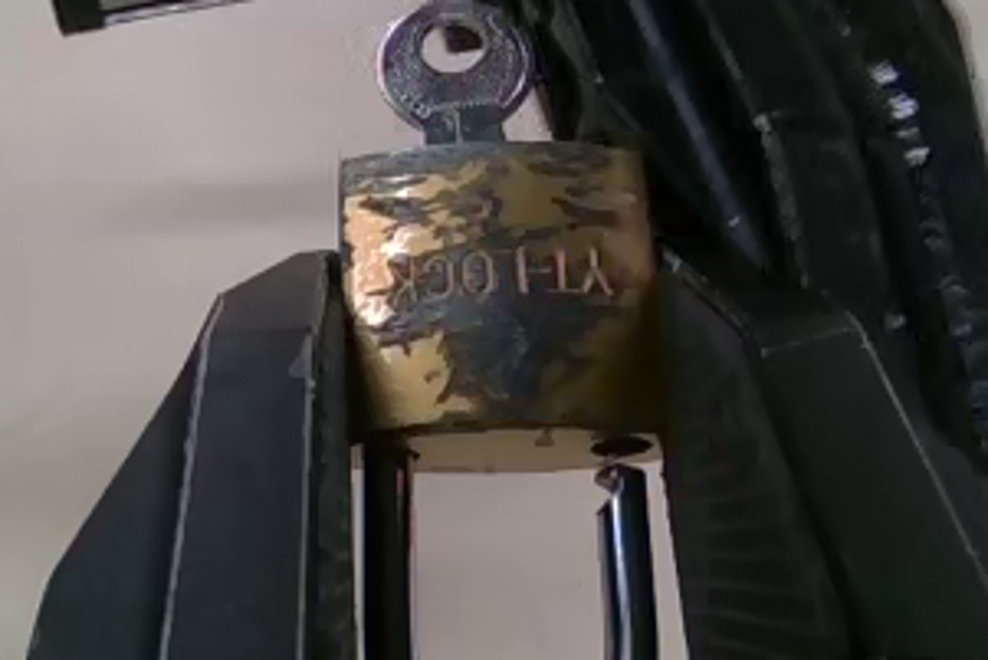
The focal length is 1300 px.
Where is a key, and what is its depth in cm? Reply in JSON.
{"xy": [444, 67], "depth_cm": 10.5}
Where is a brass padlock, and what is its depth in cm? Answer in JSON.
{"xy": [494, 307], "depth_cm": 9.2}
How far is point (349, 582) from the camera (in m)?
0.073
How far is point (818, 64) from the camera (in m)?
0.103
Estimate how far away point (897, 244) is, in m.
0.097
